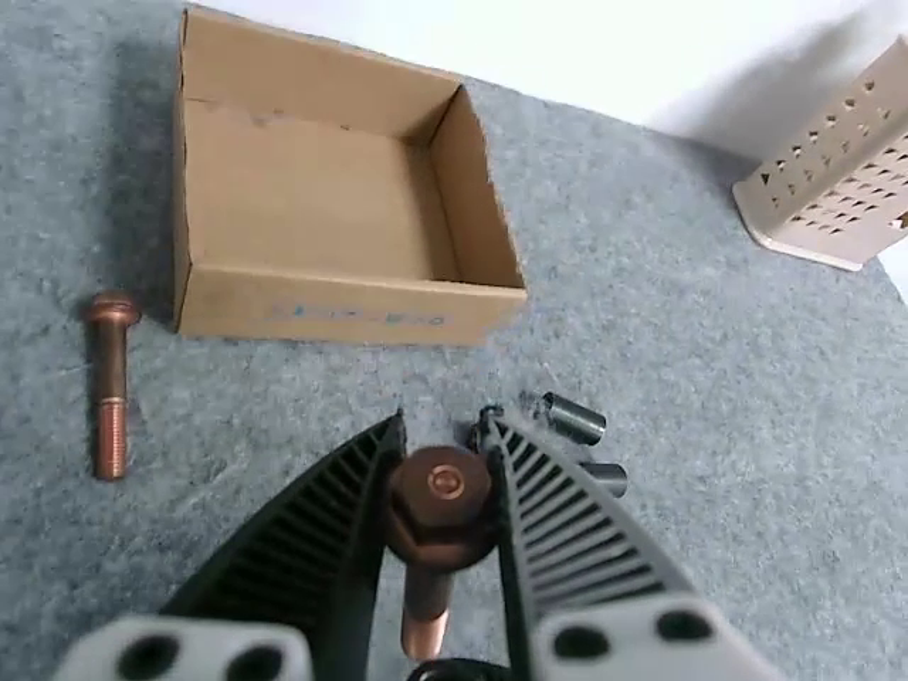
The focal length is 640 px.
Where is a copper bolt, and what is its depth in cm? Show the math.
Pixel: (115, 312)
Edges: (113, 291), (113, 480)
Apparent size = 480 - 291 = 189 px
True size ≈ 7.5 cm
Distance from the camera = focal length * true size / apparent size = 640 * 7.5 / 189 = 25.4 cm
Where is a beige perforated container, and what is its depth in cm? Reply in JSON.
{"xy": [827, 202], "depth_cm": 49.8}
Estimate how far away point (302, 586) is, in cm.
8.7
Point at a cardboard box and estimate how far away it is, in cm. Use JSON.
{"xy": [338, 213], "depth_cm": 35.1}
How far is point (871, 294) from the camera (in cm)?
59.0
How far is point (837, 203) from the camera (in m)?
0.502
